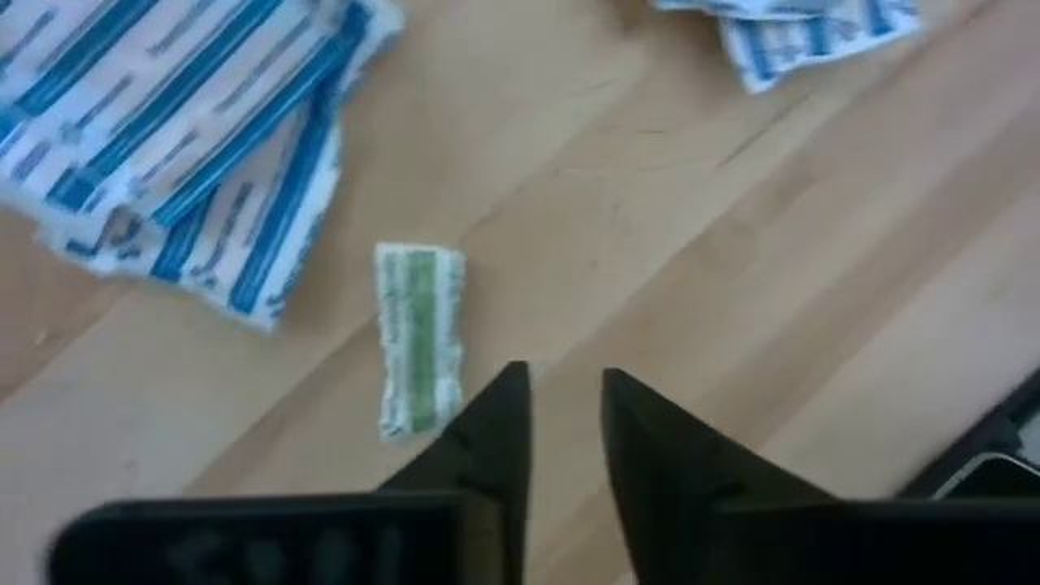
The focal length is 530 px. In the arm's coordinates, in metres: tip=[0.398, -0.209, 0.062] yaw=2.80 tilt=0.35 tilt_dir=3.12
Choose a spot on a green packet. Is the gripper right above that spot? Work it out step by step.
Green packet: at (416, 335)
Going straight down, the gripper lands at: (513, 331)
Error right in the image ≈ -0.026 m
Error up in the image ≈ 0.001 m
Image right, in the arm's axes = (cos(yaw), sin(yaw)) = (cos(2.80), sin(2.80)) = (-0.942, 0.335)
Image up, in the arm's axes = (-sin(yaw), cos(yaw)) = (-0.335, -0.942)
Move = error right × image right + error up × image up = -0.026 × (-0.942, 0.335) + 0.001 × (-0.335, -0.942) = (0.024, -0.010) m
Goal = tip + move = (0.398, -0.209) + (0.024, -0.010) = (0.422, -0.219) m
Length of the move = √(0.024² + (-0.010)²) = 0.026 m
Lined up (within 0.02 m)? 0.026 ≥ 0.02, so no
